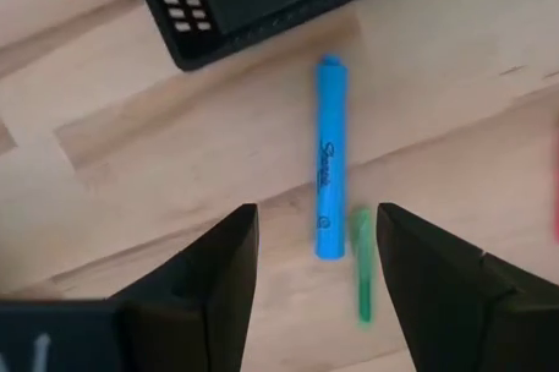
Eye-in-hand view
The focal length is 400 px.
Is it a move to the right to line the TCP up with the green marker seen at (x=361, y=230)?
yep
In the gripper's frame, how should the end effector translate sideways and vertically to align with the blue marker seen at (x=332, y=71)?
15 mm right; 24 mm up
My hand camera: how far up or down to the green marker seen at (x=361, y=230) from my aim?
77 mm down
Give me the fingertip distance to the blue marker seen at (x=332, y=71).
128 mm
